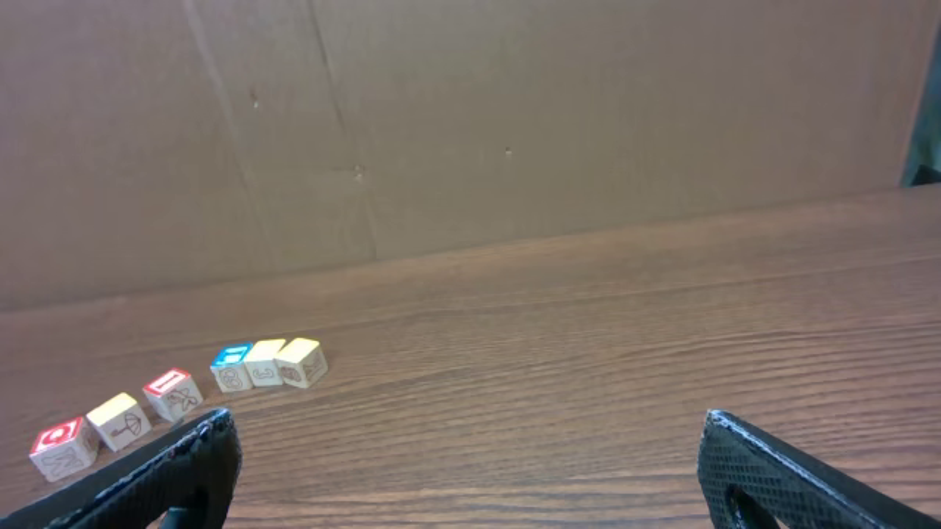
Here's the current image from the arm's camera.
What horizontal-and-vertical displacement aligns the gripper with the red-faced cube @ <63, 453>? Use a full sentence.
For a straight-on approach to the red-faced cube @ <63, 453>, shift the end effector 12.4 inches left and 8.5 inches down.
How far should I advance the hand so its fingertips are level with the red-faced cube @ <63, 453>? Use a full sentence.
Along where the gripper points, the separation between its tips and the red-faced cube @ <63, 453> is 7.8 inches.
